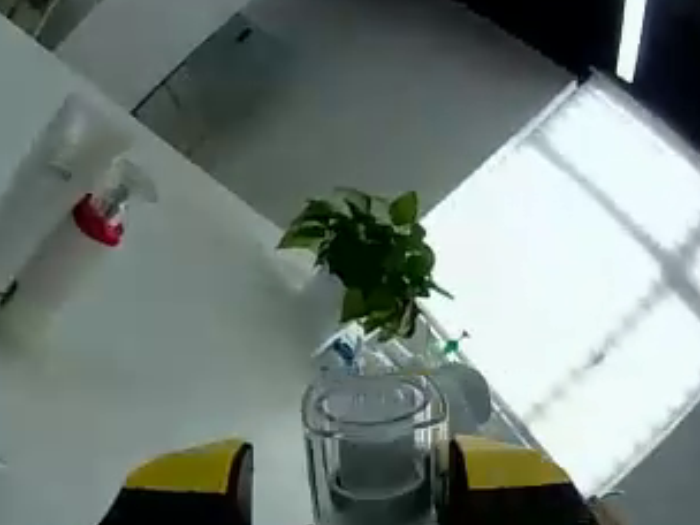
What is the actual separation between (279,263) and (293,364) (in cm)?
54.2

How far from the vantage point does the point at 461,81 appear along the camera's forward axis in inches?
109.36

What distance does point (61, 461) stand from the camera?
0.882 ft

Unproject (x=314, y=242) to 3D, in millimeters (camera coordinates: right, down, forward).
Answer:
(-85, -46, 1157)

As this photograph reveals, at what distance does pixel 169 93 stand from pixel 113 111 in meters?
2.76

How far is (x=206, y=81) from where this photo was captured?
10.942ft

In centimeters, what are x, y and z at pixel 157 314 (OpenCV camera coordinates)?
(-22.9, 6.5, 54.9)

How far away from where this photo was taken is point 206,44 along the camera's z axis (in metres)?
3.42

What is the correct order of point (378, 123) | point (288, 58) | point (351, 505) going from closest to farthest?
point (351, 505) < point (378, 123) < point (288, 58)

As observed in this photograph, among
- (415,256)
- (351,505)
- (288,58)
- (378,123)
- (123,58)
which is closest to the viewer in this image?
(351,505)

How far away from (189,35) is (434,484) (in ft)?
9.71

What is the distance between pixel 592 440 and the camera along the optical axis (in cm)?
206.3

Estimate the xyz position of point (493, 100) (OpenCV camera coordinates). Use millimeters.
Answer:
(860, -949, 2686)

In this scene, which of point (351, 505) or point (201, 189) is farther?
point (201, 189)

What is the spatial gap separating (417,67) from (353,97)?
0.46 meters

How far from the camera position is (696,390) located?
194.4 cm

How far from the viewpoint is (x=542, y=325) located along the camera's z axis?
230.8 centimetres

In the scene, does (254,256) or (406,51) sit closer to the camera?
(254,256)

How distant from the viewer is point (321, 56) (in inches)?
123.10

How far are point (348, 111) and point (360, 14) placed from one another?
843mm

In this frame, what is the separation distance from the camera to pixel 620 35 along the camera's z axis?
6.243 ft

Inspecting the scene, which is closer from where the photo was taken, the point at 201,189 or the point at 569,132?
the point at 201,189

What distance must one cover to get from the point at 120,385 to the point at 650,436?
2431 millimetres
